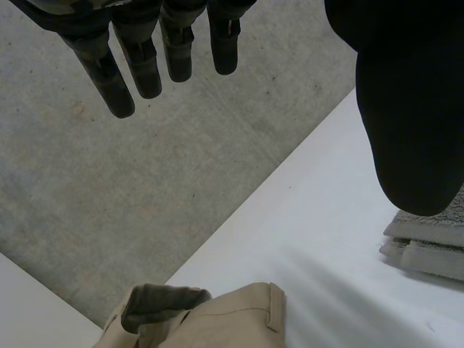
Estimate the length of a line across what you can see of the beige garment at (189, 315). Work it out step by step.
True span: about 17.0 cm
Endpoints: (113, 315), (286, 315)
Span in pixels = 286 - 113 = 173 px
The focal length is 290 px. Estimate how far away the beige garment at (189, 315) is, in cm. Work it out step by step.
Depth = focal length * true span / span in pixels = 290 * 17.0 / 173 = 28.5 cm
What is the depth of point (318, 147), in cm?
61.5
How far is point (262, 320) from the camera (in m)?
0.279
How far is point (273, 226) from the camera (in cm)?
48.8
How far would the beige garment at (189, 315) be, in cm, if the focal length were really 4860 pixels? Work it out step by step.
Depth = focal length * true span / span in pixels = 4860 * 17.0 / 173 = 477.6 cm
